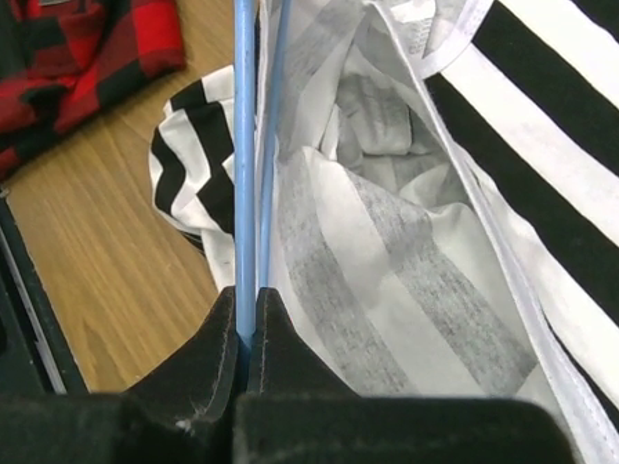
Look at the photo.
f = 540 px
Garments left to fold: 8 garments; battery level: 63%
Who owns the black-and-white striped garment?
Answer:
I can't tell from the photo.
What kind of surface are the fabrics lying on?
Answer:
A brown, wood-look surface.
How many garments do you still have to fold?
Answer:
8 garments
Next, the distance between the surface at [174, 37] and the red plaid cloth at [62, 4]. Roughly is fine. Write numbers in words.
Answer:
five inches
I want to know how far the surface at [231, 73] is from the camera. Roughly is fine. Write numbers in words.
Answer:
twelve inches
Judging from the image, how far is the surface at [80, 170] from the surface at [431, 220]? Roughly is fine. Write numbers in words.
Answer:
eleven inches
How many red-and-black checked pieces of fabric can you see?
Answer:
I can see one red-and-black checked piece of fabric.
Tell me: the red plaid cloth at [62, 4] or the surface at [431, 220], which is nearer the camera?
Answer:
the surface at [431, 220]
